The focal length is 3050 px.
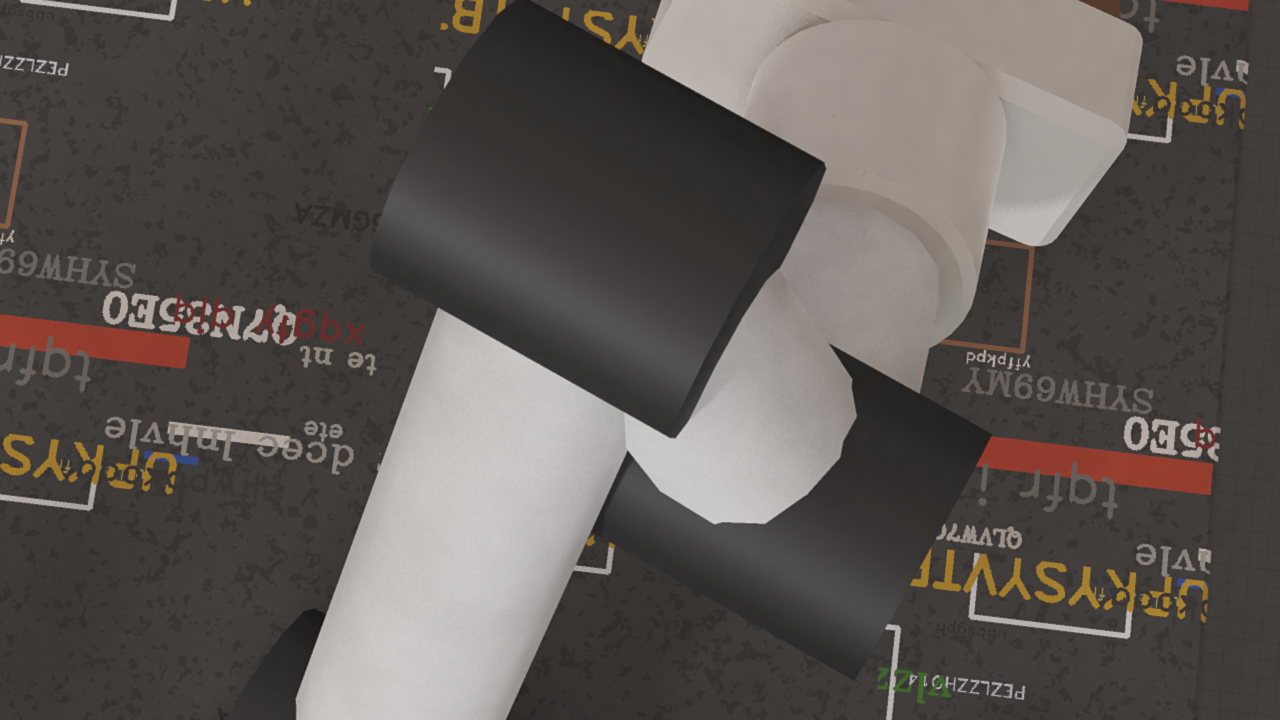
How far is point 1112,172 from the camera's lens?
1039mm

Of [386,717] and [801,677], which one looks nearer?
[386,717]

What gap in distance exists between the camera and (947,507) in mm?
692

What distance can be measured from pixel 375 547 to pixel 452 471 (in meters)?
0.044

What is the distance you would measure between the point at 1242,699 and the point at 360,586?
4.277ft

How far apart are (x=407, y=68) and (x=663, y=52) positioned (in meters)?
0.241

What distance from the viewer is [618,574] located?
3.286ft

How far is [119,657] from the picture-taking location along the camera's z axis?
991 millimetres

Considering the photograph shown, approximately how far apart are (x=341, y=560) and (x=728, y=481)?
341 millimetres

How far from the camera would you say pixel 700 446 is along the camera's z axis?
2.205ft

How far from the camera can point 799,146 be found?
759mm

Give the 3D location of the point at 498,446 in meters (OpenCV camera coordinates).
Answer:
(-0.031, 0.019, 0.668)

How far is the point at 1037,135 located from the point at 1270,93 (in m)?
1.272

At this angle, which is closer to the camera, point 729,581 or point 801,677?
point 729,581

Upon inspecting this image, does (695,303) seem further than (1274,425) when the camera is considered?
No

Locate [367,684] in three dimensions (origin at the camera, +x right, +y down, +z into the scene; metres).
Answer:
(-0.066, 0.079, 0.738)

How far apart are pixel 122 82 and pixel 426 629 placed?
0.379 m

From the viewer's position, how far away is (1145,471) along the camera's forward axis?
101.4 centimetres

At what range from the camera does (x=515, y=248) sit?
0.622 metres

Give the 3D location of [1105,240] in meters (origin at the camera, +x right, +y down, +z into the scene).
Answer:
(0.158, -0.041, 1.033)

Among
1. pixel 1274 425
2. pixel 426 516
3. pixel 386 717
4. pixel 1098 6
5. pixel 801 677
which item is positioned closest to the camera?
pixel 426 516

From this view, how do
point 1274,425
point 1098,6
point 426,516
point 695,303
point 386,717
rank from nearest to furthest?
1. point 695,303
2. point 426,516
3. point 386,717
4. point 1098,6
5. point 1274,425

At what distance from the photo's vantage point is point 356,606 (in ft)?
2.394
